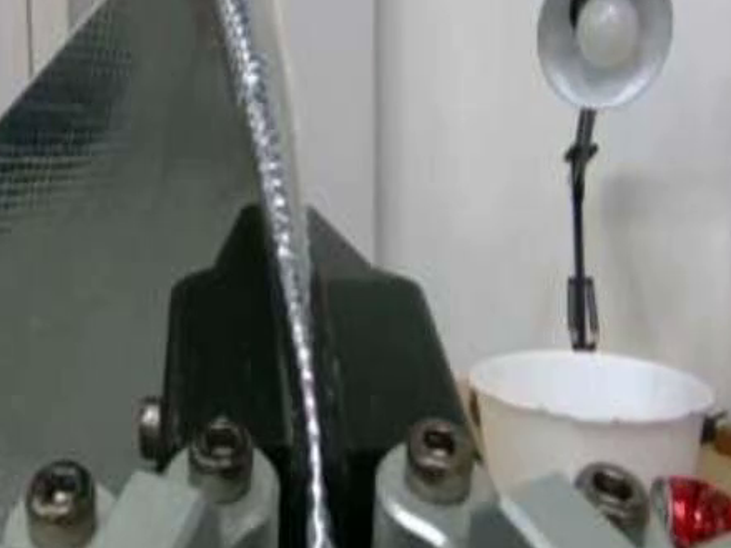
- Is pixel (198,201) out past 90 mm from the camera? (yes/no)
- Yes.
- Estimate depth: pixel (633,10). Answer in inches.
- 32.4 in.
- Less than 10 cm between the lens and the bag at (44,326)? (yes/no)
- No.
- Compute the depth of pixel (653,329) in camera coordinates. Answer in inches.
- 45.4 in.
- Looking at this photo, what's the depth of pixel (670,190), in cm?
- 111.6 cm.
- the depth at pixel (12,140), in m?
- 0.158 m.
